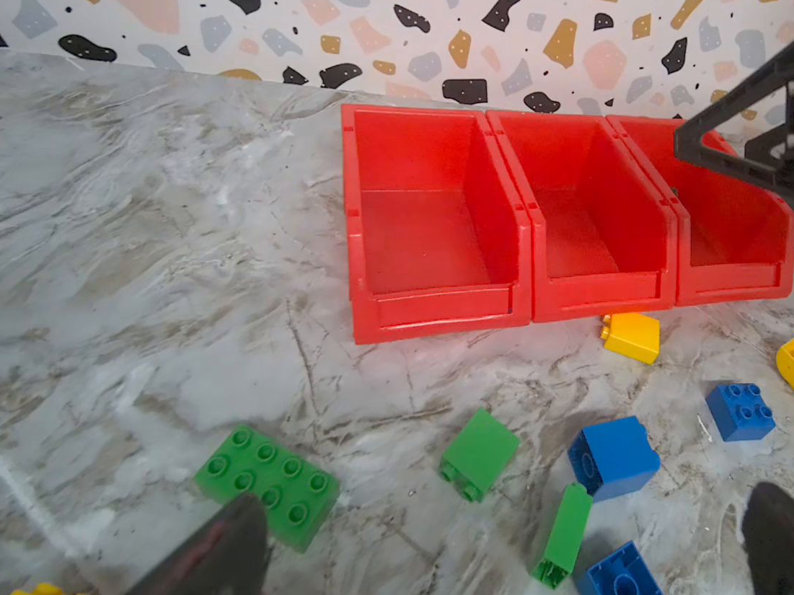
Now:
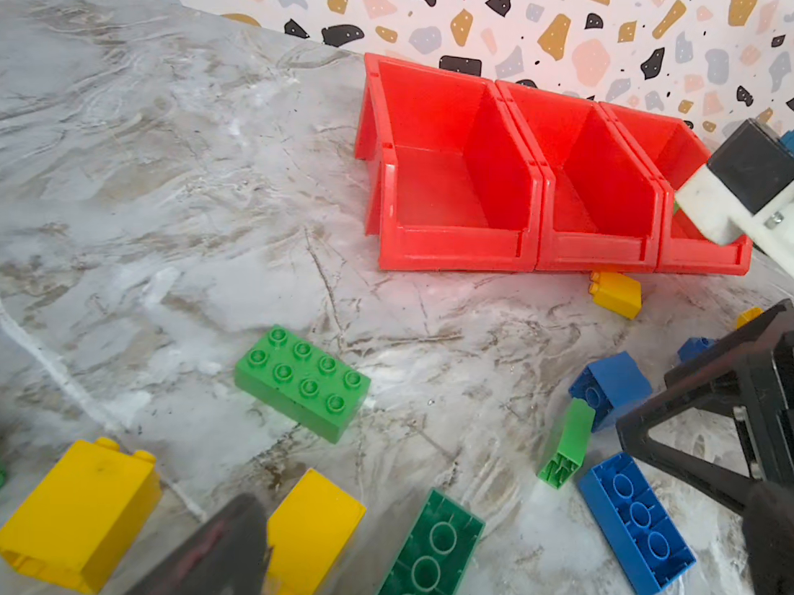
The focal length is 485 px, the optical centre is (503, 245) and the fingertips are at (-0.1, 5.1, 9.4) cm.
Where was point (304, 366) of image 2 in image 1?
[266, 472]
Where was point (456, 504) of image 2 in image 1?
out of view
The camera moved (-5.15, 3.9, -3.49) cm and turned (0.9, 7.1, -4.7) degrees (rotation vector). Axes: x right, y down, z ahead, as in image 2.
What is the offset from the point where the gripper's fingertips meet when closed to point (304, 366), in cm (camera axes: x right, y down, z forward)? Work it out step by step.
Same point in image 1: (266, 472)
Lens distortion: small
Corrected for the turn = (266, 472) rotated by (-0.9, -7.1, 4.7) degrees = (164, 475)
Disparity in x = 164 - 304 = -140 px
Pixels from centre = 164 - 503 = -339 px
Depth = (focal length * move right - pixels from centre * move ahead) / disparity = (485 * (-5.15) - (-339) * (-3.49)) / (-140) = (-2497.75 - 1183.11) / (-140) = -3680.86 / (-140) = 26.3 cm
Right of the camera ~ -10.8 cm
Down from the camera ~ 6.1 cm
From the fingertips = (right, down, depth) - fingertips = (-10.8, 6.1, 26.3) - (-0.1, 5.1, 9.4) = (-10.7, 1.0, 16.9) cm
Is that point where the fingertips would close? no
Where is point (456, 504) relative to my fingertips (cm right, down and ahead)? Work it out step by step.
Same point in image 1: out of view, so can't triangulate
Depth ~ 24.0 cm
Right of the camera ~ -2.3 cm
Down from the camera ~ 11.9 cm
From the fingertips = (right, down, depth) - fingertips = (-2.3, 11.9, 24.0) - (-0.1, 5.1, 9.4) = (-2.2, 6.8, 14.6) cm
Is that point where the fingertips would close? no
